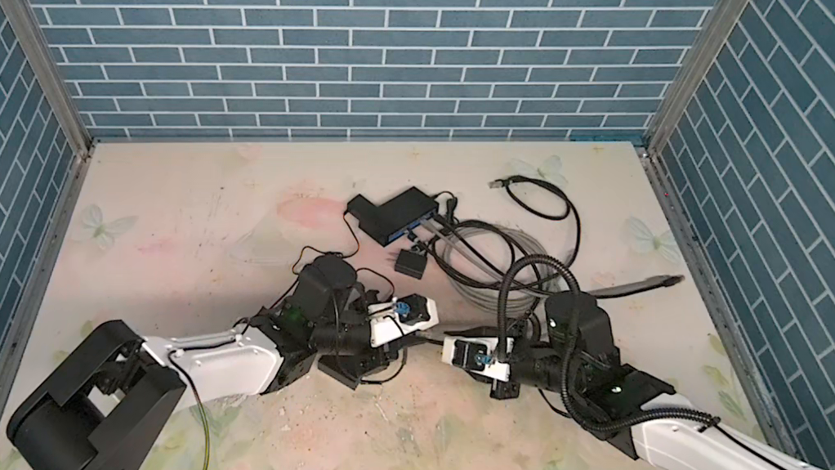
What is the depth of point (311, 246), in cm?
107.3
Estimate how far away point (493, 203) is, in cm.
114.6
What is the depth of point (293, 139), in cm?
129.4
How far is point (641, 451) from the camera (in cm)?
60.0
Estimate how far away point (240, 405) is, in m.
0.890
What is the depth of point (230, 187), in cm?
116.3
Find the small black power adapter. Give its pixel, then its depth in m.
(410, 262), 1.037 m
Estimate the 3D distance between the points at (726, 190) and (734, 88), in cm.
17.6
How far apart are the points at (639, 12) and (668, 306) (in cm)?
50.9
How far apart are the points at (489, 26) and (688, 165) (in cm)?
48.7
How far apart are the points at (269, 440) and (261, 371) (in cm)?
28.3
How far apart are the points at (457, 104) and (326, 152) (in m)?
0.284
